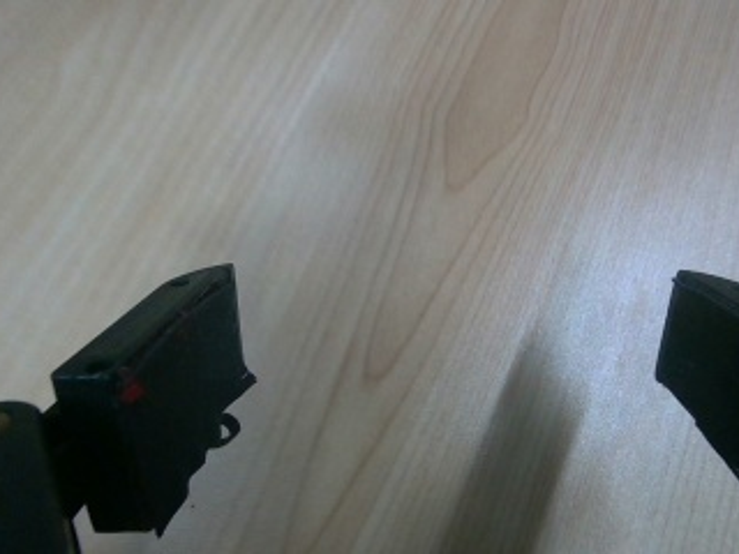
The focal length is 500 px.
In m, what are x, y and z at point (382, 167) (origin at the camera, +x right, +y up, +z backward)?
(0.004, 0.032, -0.148)

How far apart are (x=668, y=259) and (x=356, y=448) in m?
0.099

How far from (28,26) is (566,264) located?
0.618 ft

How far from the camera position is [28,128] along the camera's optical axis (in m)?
0.160

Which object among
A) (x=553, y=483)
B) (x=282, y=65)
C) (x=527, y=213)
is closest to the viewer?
(x=553, y=483)

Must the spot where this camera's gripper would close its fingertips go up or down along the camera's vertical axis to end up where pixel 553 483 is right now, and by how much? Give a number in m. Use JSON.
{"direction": "down", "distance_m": 0.043}

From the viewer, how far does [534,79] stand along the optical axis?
0.504 ft

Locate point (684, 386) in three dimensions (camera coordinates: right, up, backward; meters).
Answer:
(0.055, -0.019, -0.084)

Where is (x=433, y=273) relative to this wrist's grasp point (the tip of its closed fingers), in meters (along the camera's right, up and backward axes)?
(0.000, 0.009, -0.025)

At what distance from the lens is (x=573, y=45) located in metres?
0.157

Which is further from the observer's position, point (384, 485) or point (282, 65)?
point (282, 65)

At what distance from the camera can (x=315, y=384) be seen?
0.131 metres

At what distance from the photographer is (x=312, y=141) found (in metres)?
0.152

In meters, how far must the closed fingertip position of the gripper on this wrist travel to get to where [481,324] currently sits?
0.024

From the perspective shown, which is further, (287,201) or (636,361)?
(287,201)

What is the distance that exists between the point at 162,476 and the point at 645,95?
0.532 feet

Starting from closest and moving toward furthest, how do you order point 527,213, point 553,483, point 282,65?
point 553,483 < point 527,213 < point 282,65

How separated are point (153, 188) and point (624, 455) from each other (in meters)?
0.148

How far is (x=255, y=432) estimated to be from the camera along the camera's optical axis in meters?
0.128

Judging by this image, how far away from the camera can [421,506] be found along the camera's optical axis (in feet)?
0.394

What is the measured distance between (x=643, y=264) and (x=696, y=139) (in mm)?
46

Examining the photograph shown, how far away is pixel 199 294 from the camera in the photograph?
0.078 meters

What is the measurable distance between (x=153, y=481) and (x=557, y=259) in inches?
4.36

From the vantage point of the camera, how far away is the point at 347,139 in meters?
0.151

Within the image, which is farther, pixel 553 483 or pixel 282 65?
pixel 282 65

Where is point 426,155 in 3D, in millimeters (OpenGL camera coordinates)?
(17, 36, -148)

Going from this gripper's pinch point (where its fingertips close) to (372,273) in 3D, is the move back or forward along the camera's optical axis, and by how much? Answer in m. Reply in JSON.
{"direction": "forward", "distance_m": 0.026}
